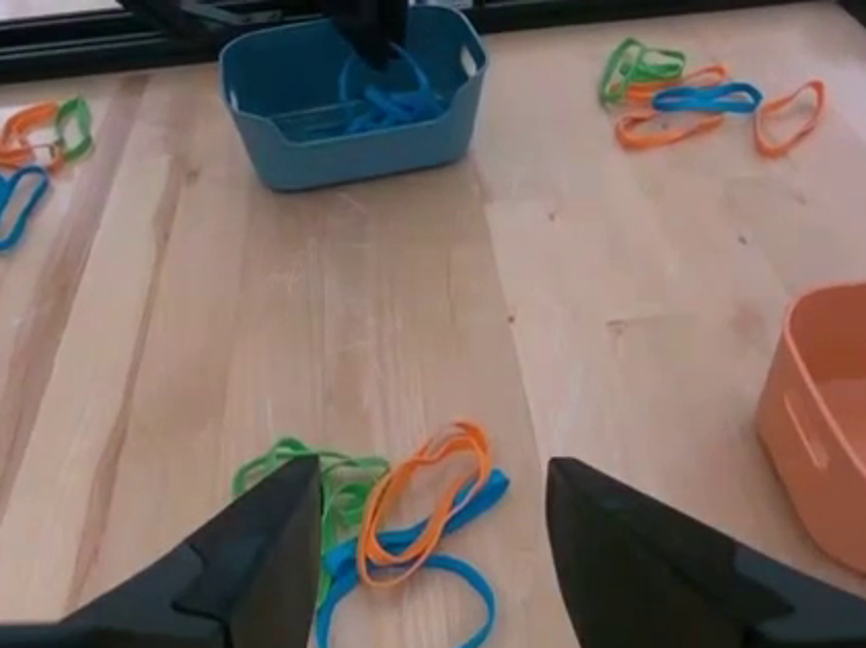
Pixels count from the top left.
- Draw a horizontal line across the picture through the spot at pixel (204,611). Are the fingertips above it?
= yes
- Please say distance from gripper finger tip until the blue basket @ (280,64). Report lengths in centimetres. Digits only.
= 39.5
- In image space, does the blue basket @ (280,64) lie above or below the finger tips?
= above
